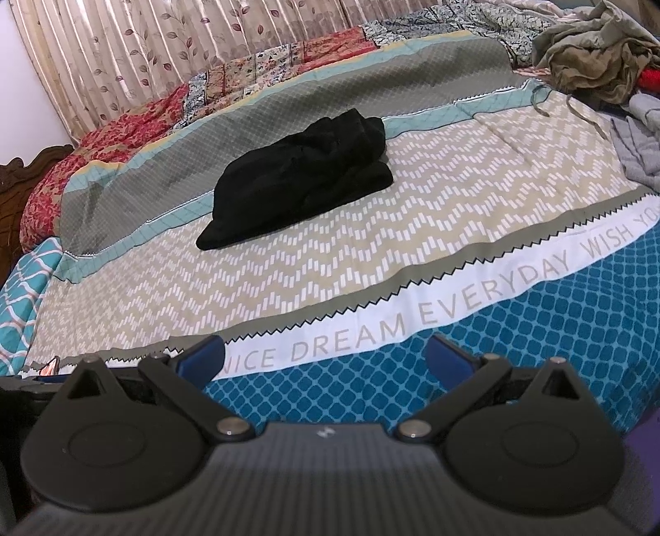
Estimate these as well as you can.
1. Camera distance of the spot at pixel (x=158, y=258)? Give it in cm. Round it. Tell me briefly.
Close to 44 centimeters.
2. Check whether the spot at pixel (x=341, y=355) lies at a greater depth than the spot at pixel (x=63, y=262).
no
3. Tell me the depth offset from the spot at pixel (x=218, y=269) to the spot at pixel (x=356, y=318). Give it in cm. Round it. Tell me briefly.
-12 centimeters.
